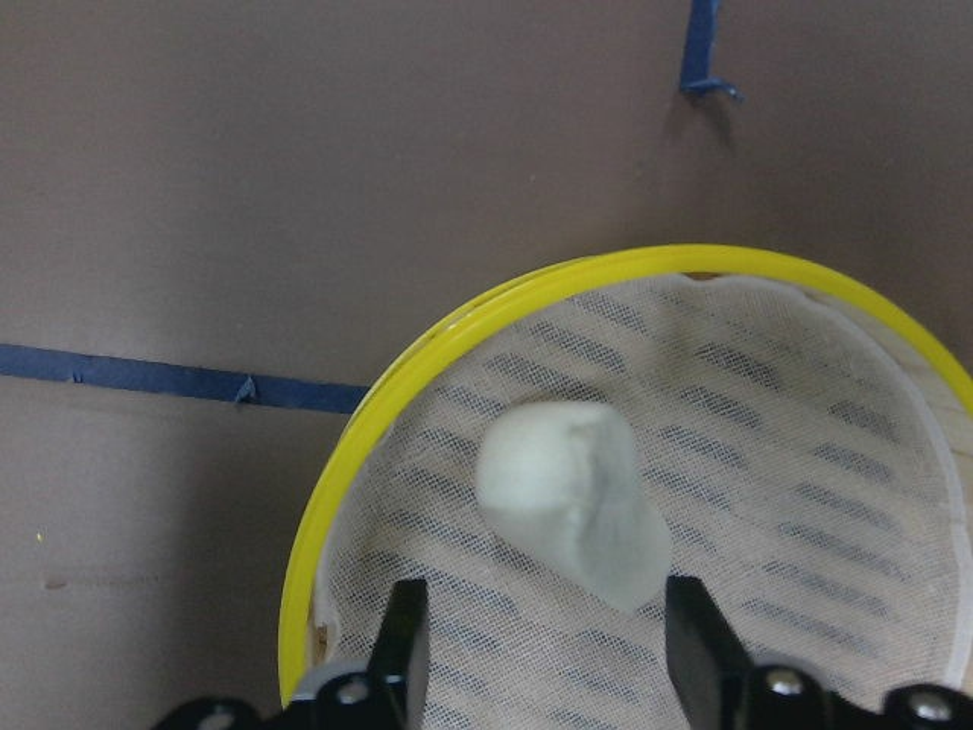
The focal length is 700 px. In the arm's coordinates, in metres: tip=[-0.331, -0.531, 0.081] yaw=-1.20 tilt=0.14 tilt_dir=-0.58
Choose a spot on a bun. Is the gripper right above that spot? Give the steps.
Bun: at (572, 502)
Going straight down, the gripper lands at: (511, 547)
Gap right in the picture ≈ 0.018 m
Gap up in the picture ≈ 0.014 m
Picture right, in the arm's axes = (cos(yaw), sin(yaw)) = (cos(-1.20), sin(-1.20)) = (0.362, -0.932)
Picture up, in the arm's axes = (-sin(yaw), cos(yaw)) = (0.932, 0.362)
Move = gap right × picture right + gap up × picture up = 0.018 × (0.362, -0.932) + 0.014 × (0.932, 0.362) = (0.020, -0.012) m
New position = tip + move = (-0.331, -0.531) + (0.020, -0.012) = (-0.311, -0.543) m
Distance to move = √(0.020² + (-0.012)²) = 0.023 m
Lined up (within 0.02 m)? 0.023 ≥ 0.02, so no
